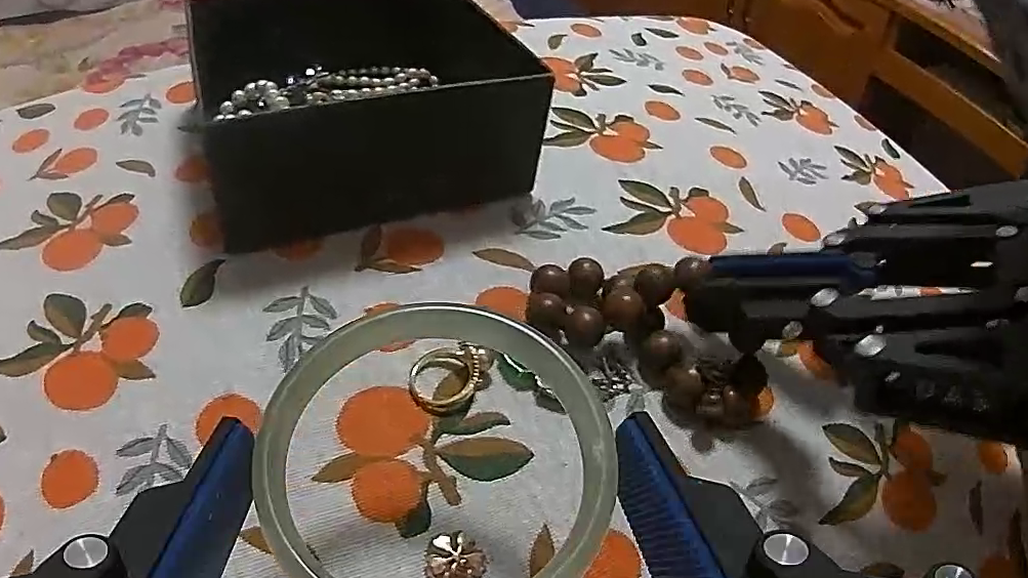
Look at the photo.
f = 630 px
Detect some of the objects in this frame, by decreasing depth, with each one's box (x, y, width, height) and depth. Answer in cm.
1. pearl necklace: [214, 66, 226, 55], 27.8 cm
2. gold ring: [408, 346, 74, 70], 19.7 cm

